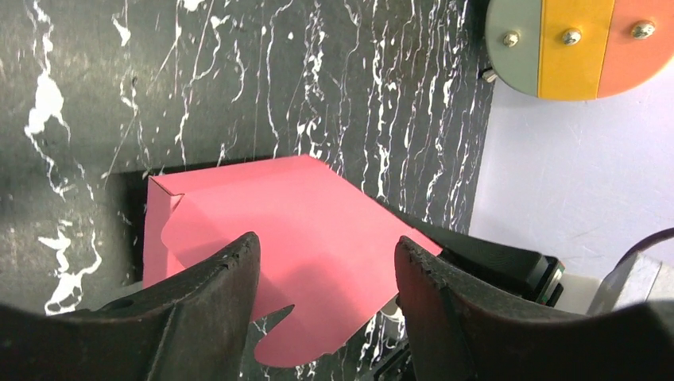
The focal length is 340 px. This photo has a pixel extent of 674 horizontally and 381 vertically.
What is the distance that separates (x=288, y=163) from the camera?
0.830ft

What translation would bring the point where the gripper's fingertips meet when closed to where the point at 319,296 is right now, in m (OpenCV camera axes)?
(-0.003, 0.030, 0.012)

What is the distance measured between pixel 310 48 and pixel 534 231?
627 mm

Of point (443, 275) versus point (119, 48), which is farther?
point (119, 48)

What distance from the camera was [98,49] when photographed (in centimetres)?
17.4

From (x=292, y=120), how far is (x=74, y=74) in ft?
0.500

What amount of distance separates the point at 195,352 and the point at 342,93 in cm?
28.8

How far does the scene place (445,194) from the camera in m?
0.596

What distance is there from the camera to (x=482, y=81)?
2.061ft

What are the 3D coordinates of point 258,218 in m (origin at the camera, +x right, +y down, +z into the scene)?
(-0.039, 0.013, 0.185)

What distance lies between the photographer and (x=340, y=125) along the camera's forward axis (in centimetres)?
33.6

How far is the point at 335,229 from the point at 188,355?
13.6cm

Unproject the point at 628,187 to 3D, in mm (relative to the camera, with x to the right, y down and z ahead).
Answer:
(524, -11, 598)

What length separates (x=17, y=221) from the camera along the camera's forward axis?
0.533 ft

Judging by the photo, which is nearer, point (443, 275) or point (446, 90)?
point (443, 275)

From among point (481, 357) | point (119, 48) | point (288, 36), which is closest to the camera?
point (481, 357)

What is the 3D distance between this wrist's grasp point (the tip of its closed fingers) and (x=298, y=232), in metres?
0.043

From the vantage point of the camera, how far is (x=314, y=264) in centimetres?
17.4

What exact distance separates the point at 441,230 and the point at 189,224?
0.160 m

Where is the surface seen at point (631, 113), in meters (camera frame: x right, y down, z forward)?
(0.520, -0.138, 0.587)

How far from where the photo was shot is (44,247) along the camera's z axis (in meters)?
0.173

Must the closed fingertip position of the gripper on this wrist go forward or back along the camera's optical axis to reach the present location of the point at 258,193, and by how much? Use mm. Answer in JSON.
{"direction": "forward", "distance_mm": 53}

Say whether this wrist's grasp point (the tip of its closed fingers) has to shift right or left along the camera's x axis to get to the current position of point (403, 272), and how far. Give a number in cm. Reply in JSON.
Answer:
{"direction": "right", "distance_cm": 2.8}

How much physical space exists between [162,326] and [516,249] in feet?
0.681

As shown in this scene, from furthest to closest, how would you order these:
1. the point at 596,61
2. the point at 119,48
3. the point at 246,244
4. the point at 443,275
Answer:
the point at 596,61 > the point at 119,48 > the point at 246,244 > the point at 443,275

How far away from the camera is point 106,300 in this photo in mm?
201
